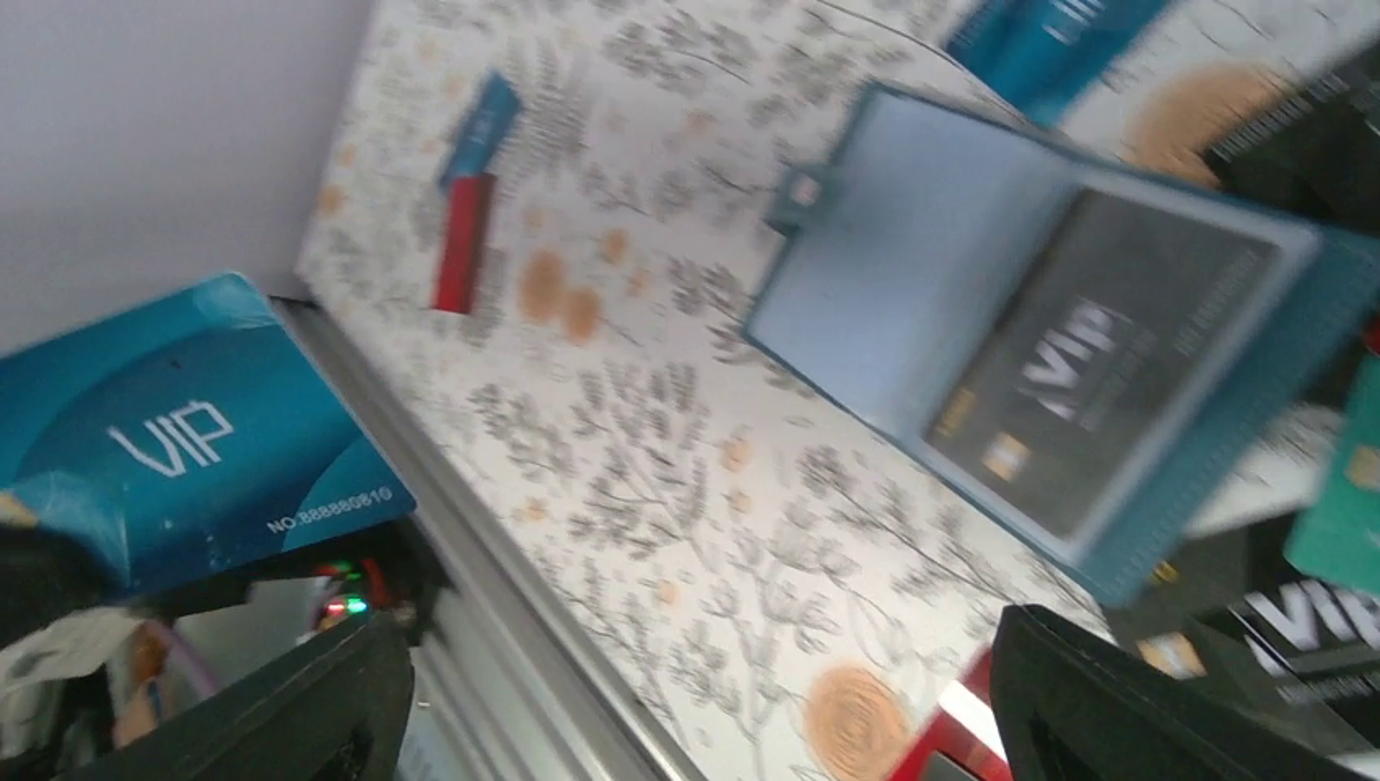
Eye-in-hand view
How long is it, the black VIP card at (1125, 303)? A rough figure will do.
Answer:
approx. 3 inches
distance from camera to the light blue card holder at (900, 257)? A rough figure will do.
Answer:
approx. 9 inches
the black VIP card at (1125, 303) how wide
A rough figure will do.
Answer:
approx. 2 inches
